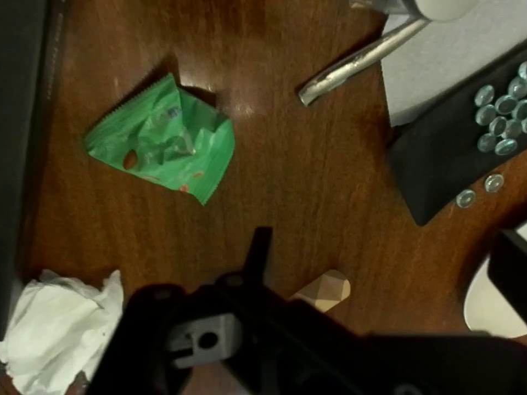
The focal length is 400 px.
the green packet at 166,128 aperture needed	8.1 cm
